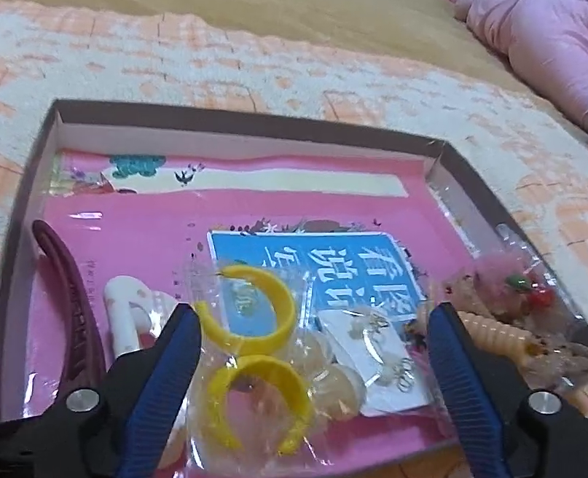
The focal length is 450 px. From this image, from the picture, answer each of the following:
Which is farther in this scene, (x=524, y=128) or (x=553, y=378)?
(x=524, y=128)

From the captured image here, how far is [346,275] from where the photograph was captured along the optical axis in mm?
254

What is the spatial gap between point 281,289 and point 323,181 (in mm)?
162

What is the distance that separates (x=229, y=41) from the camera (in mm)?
449

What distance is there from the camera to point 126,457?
0.226 feet

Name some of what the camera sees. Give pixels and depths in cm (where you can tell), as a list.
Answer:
- orange spiral hair tie [495, 334]
- earring card [382, 360]: 20.6 cm
- white clip [127, 312]: 16.7 cm
- shallow dark-rimmed box [21, 207]: 18.1 cm
- maroon hair clip [72, 302]: 16.6 cm

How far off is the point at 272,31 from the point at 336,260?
0.405 metres

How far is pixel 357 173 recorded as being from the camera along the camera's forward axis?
33.7 cm

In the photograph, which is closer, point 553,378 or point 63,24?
point 553,378

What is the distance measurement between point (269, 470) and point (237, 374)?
0.113 feet

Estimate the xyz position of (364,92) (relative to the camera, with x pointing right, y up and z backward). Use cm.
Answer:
(7.4, 15.5, -45.2)

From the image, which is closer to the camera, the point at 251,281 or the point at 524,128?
the point at 251,281

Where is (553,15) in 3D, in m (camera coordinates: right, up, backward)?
(0.544, 0.460, -0.741)

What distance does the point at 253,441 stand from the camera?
139 mm

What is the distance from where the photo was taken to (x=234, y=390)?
0.477 ft

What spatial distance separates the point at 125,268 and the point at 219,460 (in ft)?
0.380

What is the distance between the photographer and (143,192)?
0.258 m

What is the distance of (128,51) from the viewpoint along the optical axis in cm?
38.3
